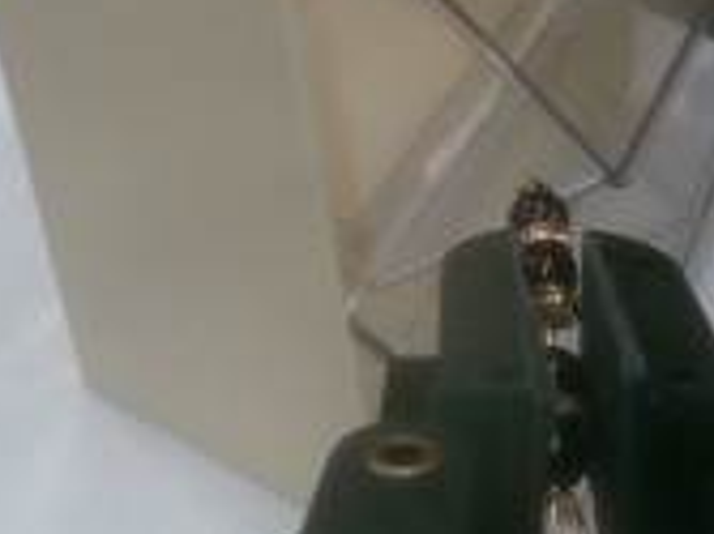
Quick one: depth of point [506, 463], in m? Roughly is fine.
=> 0.08
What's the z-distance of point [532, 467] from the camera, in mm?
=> 76
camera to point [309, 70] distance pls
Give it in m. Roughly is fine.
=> 0.17
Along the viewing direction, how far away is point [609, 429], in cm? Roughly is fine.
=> 8
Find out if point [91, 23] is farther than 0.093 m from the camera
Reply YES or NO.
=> YES.
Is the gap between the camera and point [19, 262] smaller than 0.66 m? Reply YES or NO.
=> YES.
